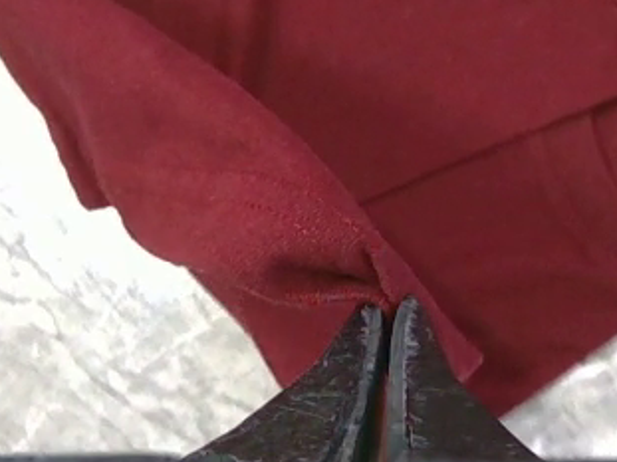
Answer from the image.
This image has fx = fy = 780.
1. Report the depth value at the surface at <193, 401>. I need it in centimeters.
roughly 31.5cm
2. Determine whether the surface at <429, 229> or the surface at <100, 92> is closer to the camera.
the surface at <100, 92>
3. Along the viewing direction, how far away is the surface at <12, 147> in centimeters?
roughly 33.1cm
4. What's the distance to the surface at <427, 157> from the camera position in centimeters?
roughly 28.8cm
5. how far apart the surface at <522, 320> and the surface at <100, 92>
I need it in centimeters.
roughly 16.2cm
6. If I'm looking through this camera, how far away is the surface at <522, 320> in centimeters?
roughly 27.9cm
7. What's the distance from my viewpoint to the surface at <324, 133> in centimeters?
roughly 29.6cm
